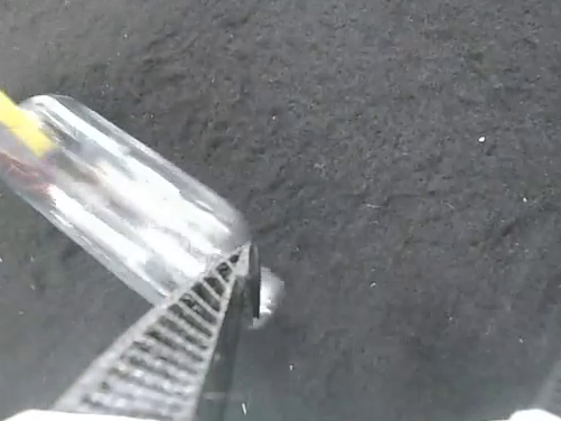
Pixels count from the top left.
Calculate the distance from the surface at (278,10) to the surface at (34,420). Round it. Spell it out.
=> nineteen centimetres
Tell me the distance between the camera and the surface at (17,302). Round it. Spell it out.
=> twenty-one centimetres
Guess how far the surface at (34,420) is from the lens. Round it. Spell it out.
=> eight centimetres
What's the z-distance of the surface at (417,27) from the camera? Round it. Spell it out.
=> twenty-one centimetres
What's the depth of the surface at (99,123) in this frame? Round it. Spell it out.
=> twenty-two centimetres
